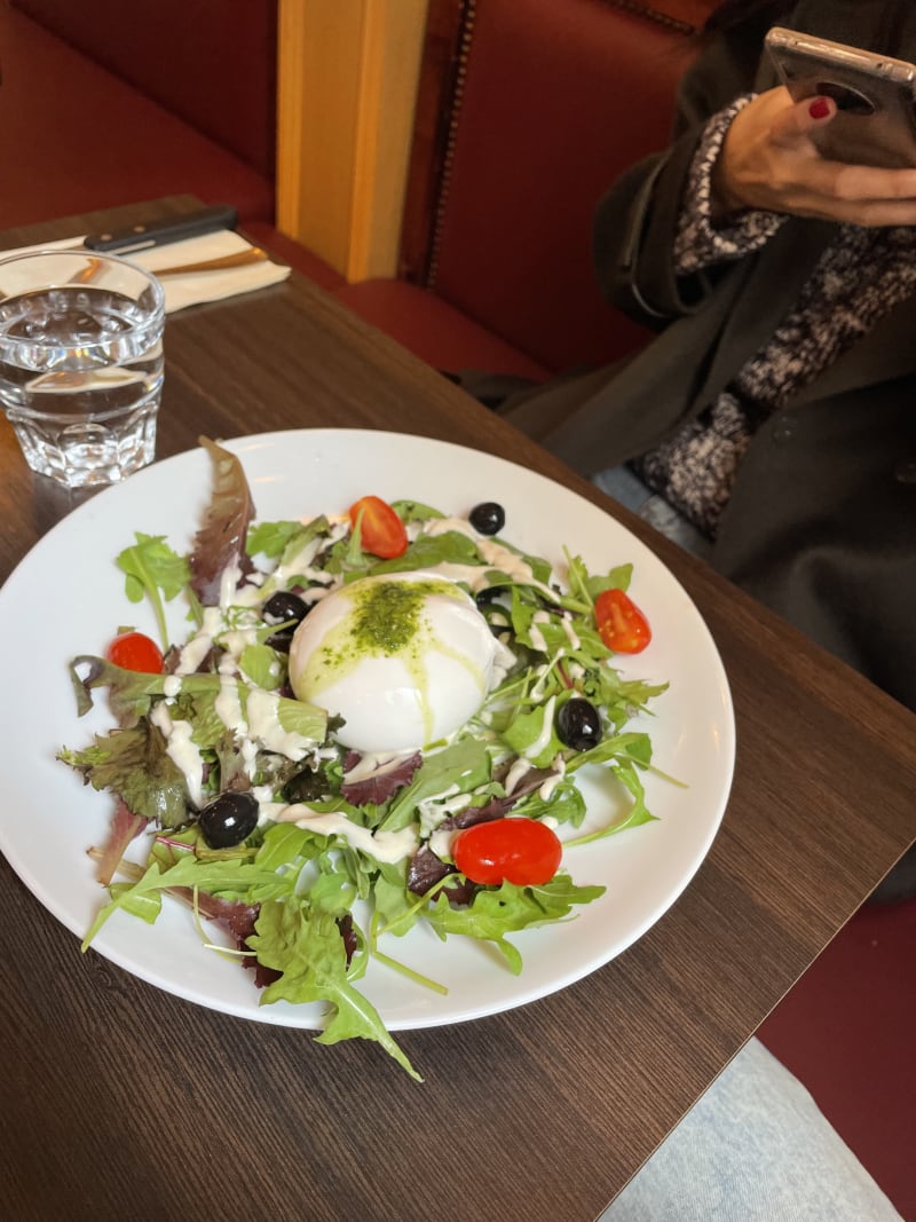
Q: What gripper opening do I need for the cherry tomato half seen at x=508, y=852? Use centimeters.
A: 2.2 centimetres.
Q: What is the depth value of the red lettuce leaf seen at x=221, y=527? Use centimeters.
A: 53.4 centimetres.
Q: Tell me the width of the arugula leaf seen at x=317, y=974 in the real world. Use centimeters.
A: 3.1 centimetres.
